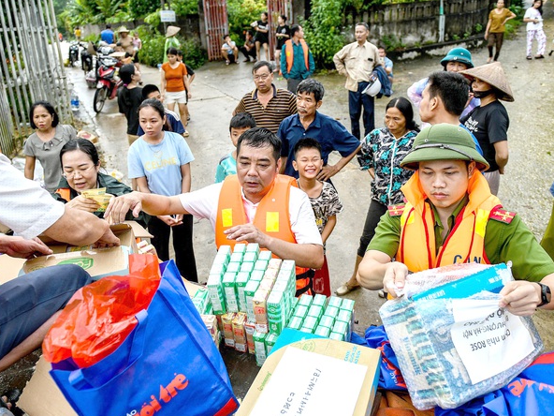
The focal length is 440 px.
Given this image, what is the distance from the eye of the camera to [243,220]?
2675mm

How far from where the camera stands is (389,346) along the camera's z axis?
6.16 feet

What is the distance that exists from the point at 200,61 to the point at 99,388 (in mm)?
15796

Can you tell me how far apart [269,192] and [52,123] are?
321cm

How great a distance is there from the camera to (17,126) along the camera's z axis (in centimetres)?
763

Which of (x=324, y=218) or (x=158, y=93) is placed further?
(x=158, y=93)

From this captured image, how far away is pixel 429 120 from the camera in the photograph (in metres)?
3.38

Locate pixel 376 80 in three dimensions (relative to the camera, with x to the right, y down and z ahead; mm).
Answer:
(1617, -2074, 7129)

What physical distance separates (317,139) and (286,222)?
1722 mm

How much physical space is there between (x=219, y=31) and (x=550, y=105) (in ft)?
37.1

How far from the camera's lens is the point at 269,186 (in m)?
2.74

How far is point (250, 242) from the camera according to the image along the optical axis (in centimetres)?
234

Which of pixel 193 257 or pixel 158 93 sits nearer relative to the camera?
pixel 193 257

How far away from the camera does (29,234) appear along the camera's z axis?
5.48 feet

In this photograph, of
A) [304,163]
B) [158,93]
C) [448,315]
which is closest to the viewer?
[448,315]

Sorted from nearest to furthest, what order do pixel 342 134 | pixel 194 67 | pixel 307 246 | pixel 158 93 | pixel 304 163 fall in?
pixel 307 246, pixel 304 163, pixel 342 134, pixel 158 93, pixel 194 67

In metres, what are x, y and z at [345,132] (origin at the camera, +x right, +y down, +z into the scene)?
(0.66, -0.72, 4.22)

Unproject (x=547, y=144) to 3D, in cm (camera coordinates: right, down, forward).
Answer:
(435, -102, 711)

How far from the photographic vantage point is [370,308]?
4023 millimetres

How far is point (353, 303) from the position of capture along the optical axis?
2.15m

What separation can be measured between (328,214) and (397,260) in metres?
1.53

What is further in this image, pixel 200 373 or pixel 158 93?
pixel 158 93

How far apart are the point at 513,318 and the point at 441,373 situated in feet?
1.20
